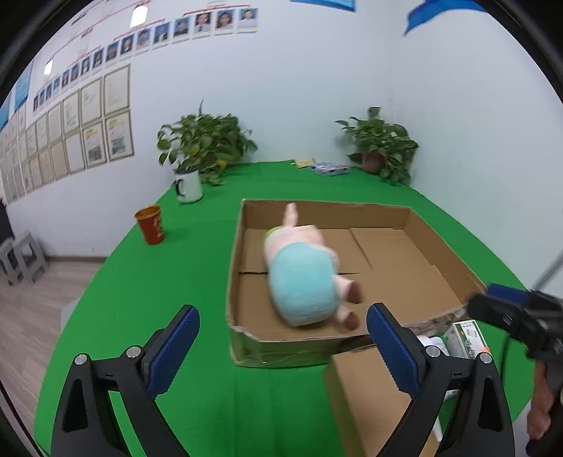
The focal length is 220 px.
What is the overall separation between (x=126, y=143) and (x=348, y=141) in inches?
58.14

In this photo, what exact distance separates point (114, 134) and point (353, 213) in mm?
1577

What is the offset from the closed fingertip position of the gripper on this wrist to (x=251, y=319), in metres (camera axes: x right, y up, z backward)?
(-0.049, -0.086, -0.195)

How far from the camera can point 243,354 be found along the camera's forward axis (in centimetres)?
25.6

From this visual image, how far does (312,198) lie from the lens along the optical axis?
0.775 m

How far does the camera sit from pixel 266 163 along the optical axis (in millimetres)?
1212

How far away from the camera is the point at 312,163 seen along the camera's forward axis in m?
1.164

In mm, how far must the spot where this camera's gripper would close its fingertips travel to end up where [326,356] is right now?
179

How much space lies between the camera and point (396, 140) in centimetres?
94.2

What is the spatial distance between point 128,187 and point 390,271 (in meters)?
1.642

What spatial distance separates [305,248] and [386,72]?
1400 mm

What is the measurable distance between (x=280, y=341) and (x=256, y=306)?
126 mm

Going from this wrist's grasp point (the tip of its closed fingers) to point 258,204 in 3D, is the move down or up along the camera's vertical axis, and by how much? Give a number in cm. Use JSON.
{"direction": "up", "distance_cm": 13.1}

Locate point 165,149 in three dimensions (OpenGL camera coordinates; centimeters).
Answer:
(-52.7, 42.4, -80.8)

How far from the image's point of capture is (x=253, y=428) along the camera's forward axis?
0.191 m

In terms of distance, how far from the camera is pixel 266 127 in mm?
1140

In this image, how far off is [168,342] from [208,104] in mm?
1334

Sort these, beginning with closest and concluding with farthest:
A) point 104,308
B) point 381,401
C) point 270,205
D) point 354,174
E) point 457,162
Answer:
point 381,401 → point 104,308 → point 270,205 → point 457,162 → point 354,174

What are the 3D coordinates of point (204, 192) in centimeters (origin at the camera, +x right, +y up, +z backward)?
(-31.8, 20.9, -83.0)

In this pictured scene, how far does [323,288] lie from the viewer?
0.929ft

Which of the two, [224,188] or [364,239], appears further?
[224,188]

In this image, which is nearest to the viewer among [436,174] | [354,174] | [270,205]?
[270,205]

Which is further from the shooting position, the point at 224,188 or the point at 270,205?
the point at 224,188

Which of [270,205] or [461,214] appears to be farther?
[461,214]

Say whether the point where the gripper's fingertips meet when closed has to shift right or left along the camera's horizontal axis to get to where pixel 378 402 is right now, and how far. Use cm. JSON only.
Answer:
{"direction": "right", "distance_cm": 10.3}

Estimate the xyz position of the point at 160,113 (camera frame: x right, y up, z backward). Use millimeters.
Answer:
(-752, 805, -1007)

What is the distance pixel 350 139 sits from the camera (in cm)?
120.0
